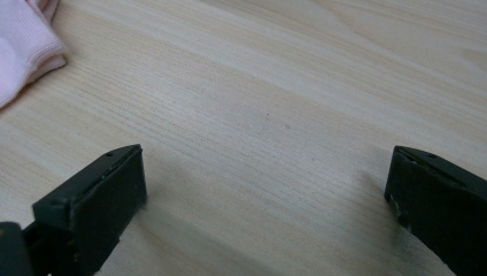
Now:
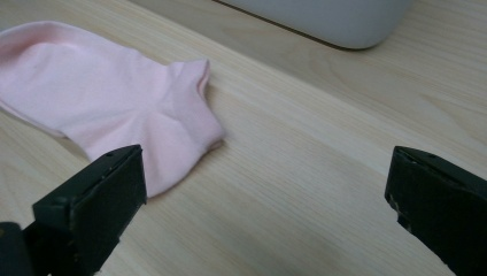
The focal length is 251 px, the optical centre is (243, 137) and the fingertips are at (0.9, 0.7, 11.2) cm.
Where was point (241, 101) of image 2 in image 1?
[99, 18]
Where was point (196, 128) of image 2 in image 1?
[21, 39]
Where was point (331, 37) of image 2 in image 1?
out of view
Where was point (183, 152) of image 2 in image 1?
[6, 71]
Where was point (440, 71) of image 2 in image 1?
out of view
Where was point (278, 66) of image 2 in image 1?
out of view
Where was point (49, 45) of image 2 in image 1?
out of view
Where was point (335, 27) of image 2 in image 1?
out of view
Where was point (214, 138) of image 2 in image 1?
[44, 50]
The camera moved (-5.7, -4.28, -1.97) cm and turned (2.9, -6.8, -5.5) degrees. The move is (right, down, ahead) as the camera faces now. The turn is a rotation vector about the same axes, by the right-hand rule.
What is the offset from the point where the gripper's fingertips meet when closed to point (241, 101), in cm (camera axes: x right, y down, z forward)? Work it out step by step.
Same point in image 1: (99, 18)
Lens distortion: small
Corrected for the turn = (99, 18) rotated by (-2.9, 6.8, 5.5) degrees = (149, 28)
Parallax in x = 149 − 241 = -92 px
Pixels from centre = 149 − 243 = -94 px
Depth = (focal length × move right − pixels from centre × move ahead) ÷ parallax = (251 × (-5.7) − (-94) × (-1.97)) ÷ (-92) = (-1430.7 − 185.18) ÷ (-92) = -1615.88 ÷ (-92) = 17.6 cm
Right of the camera = (x − centre x) × depth ÷ focal length = (241 − 243) × 17.6 ÷ 251 = -0.1 cm
Down from the camera = (y − centre y) × depth ÷ focal length = (101 − 137) × 17.6 ÷ 251 = -2.5 cm
Offset = (right, down, depth) − fingertips = (-0.1, -2.5, 17.6) − (0.9, 0.7, 11.2) = (-1.0, -3.2, 6.4) cm
Would closing now pinch that exact spot? no
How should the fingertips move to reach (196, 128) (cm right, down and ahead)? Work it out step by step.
Same point in image 1: (21, 39)
Lens distortion: small
Corrected for the turn = (21, 39) rotated by (-2.9, 6.8, 5.5) degrees = (81, 44)
Parallax in x = 81 − 196 = -115 px
Pixels from centre = 81 − 243 = -162 px
Depth = (focal length × move right − pixels from centre × move ahead) ÷ parallax = (251 × (-5.7) − (-162) × (-1.97)) ÷ (-115) = (-1430.7 − 319.14) ÷ (-115) = -1749.84 ÷ (-115) = 15.2 cm
Right of the camera = (x − centre x) × depth ÷ focal length = (196 − 243) × 15.2 ÷ 251 = -2.8 cm
Down from the camera = (y − centre y) × depth ÷ focal length = (128 − 137) × 15.2 ÷ 251 = -0.5 cm
Offset = (right, down, depth) − fingertips = (-2.8, -0.5, 15.2) − (0.9, 0.7, 11.2) = (-3.7, -1.2, 4.0) cm
Would closing now pinch that exact spot? no
